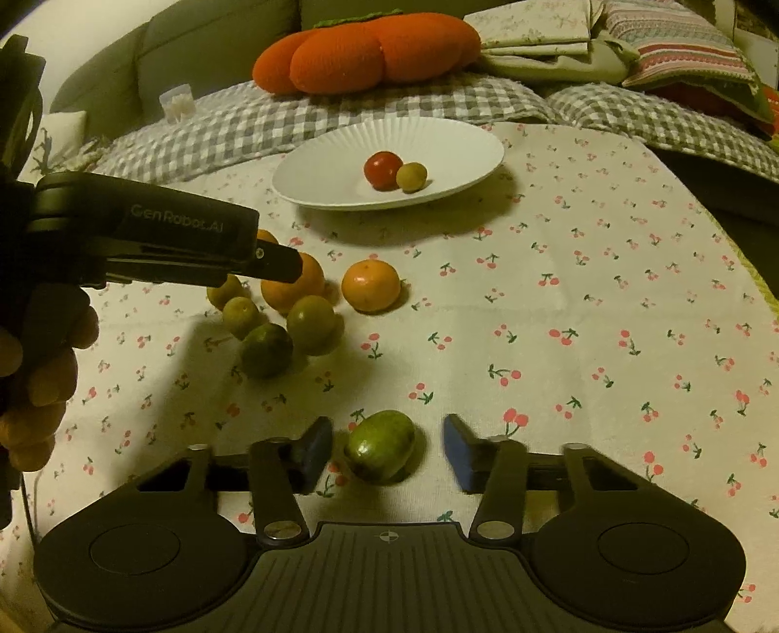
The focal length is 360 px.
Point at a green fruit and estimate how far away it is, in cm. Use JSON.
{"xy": [380, 447], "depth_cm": 14.4}
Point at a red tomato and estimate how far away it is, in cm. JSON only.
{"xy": [380, 170], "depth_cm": 30.6}
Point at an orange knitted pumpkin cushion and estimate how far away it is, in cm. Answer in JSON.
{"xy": [415, 47], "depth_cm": 35.7}
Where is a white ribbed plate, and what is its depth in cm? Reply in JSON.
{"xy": [320, 174], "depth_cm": 32.9}
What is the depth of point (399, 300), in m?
0.227
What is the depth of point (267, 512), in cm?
6.2
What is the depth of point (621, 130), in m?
0.360
